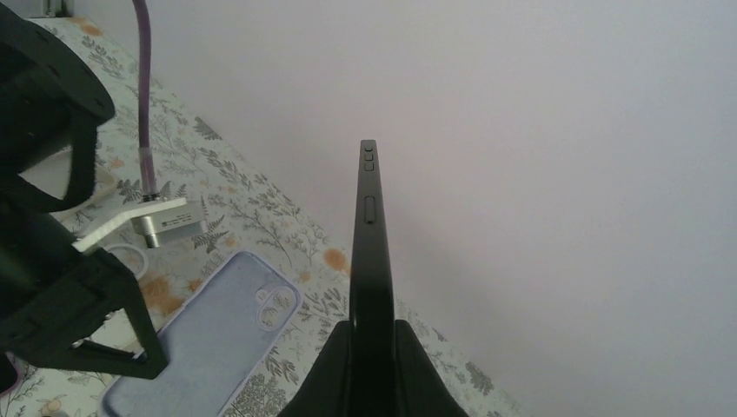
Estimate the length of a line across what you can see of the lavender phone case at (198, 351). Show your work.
Physical size: about 7.9 cm
Edge pixels: (168, 324), (240, 389)
Apparent size = sqrt((240 - 168)^2 + (389 - 324)^2) = 97 px
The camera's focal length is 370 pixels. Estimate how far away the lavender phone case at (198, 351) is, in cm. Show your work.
Distance from the camera = focal length * physical size / apparent size = 370 * 7.9 / 97 = 30.1 cm
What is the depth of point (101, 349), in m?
0.248
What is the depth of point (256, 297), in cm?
32.6
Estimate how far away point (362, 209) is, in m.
0.112
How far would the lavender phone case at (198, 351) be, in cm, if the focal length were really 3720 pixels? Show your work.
Distance from the camera = focal length * physical size / apparent size = 3720 * 7.9 / 97 = 303.0 cm
